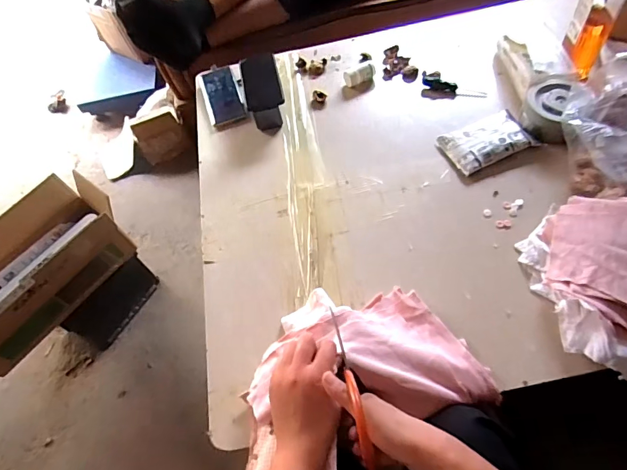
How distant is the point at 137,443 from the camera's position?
0.981 m

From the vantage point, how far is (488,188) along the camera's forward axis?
68.4 cm

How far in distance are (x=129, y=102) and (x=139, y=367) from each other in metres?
0.901

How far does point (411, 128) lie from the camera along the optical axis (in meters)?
0.774

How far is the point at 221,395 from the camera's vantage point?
57.4cm

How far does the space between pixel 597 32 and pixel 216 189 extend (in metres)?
0.701

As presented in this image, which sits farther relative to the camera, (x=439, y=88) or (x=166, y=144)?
(x=166, y=144)

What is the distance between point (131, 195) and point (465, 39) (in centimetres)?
102.9

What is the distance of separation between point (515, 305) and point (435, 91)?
1.448ft

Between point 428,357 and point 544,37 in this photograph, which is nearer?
point 428,357

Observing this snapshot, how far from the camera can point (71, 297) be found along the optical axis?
945mm

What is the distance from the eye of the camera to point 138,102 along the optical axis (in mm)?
1449

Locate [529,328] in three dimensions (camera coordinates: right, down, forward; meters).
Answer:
(0.287, 0.124, 0.564)

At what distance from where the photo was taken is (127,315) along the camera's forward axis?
3.741 ft

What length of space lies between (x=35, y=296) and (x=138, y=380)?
335mm

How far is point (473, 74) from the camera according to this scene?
828 millimetres

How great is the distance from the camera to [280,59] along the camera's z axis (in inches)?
35.59

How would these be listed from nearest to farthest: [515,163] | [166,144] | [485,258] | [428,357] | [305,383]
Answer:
[305,383], [428,357], [485,258], [515,163], [166,144]

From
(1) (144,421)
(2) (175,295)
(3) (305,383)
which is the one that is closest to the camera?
(3) (305,383)

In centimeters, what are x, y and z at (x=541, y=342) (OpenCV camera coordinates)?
(29.5, 14.0, 55.0)

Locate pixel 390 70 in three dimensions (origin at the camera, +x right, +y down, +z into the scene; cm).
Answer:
(15.3, -32.9, 84.9)

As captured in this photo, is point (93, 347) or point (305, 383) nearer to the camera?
point (305, 383)

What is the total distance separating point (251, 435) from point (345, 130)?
532 mm
